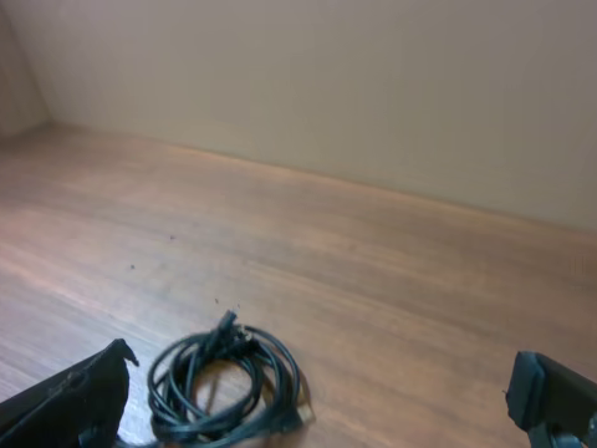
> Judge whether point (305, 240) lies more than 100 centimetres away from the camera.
No.
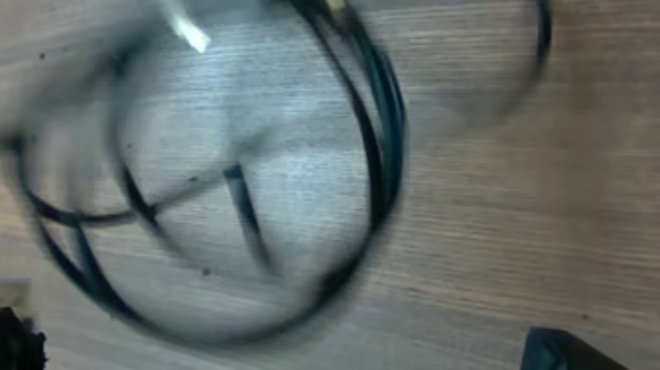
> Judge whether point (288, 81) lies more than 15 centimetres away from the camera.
Yes.
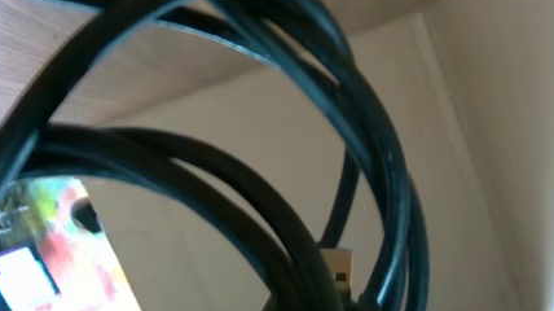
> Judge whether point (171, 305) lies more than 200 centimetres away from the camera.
No.
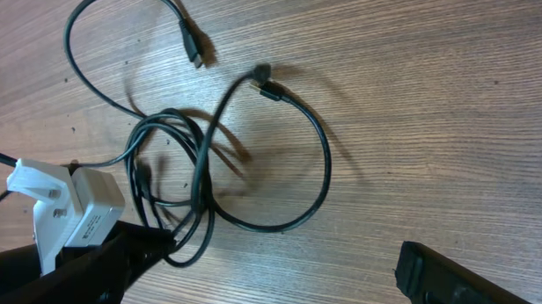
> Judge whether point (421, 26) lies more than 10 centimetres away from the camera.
Yes.
